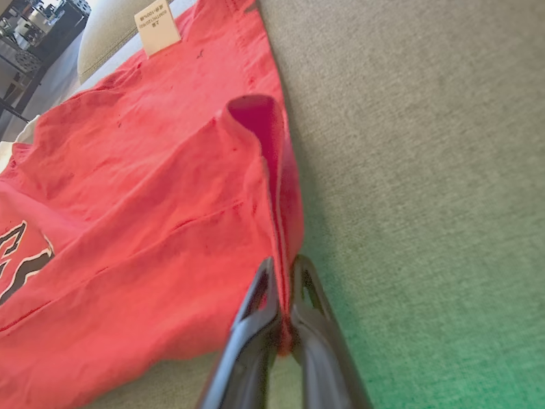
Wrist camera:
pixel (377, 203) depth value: 0.111 meters
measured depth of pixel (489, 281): 0.088 meters
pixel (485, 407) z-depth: 0.080 meters
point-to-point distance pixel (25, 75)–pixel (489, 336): 2.886 meters
